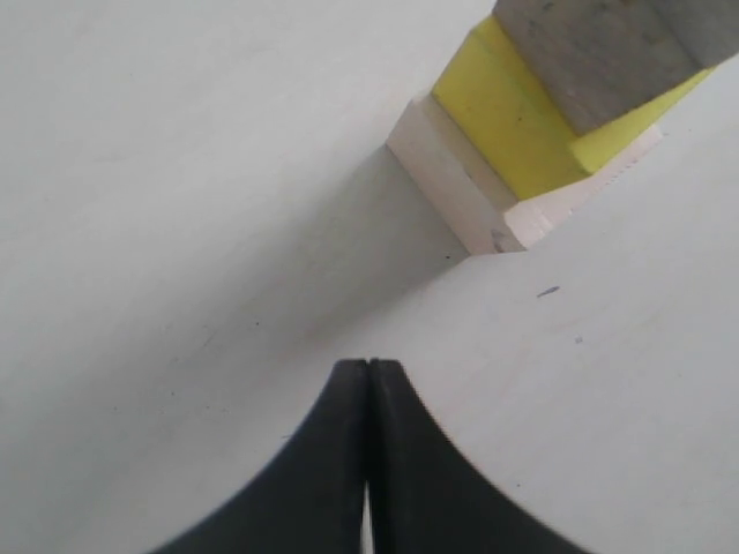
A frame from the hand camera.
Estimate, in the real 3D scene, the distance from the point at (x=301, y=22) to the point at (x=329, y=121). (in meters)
about 0.055 m

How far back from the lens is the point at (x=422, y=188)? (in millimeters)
about 307 mm

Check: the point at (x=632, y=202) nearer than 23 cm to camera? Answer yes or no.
no

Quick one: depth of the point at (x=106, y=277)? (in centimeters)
about 29.3 cm

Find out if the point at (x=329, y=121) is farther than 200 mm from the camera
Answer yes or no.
yes

